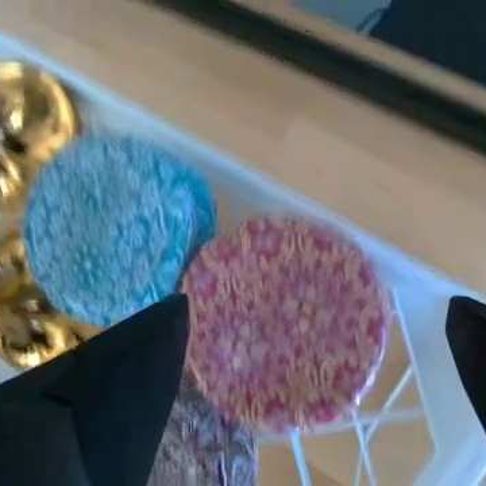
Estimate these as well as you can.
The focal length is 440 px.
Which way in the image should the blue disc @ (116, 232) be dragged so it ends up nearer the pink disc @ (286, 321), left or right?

right

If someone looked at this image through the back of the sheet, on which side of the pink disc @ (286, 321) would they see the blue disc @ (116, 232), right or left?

right

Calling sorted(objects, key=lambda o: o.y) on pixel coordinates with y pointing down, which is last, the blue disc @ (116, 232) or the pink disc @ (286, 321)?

the pink disc

